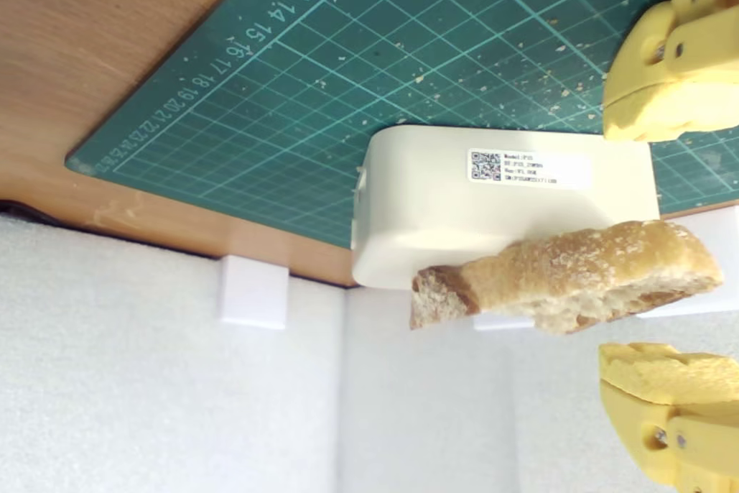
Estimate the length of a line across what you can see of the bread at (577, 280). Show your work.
Actual size ≈ 13.6 cm
Edges: (411, 309), (712, 257)
Apparent size = √((712 - 411)² + (309 - 257)²) = 305 px
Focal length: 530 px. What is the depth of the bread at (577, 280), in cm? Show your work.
Distance from the camera = focal length · actual size / apparent size = 530 · 13.6 / 305 = 23.6 cm
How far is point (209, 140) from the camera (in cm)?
29.0
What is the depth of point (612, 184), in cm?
25.5
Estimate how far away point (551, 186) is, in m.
0.252
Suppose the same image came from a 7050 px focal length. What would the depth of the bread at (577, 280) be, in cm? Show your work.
Distance from the camera = focal length · actual size / apparent size = 7050 · 13.6 / 305 = 314.4 cm
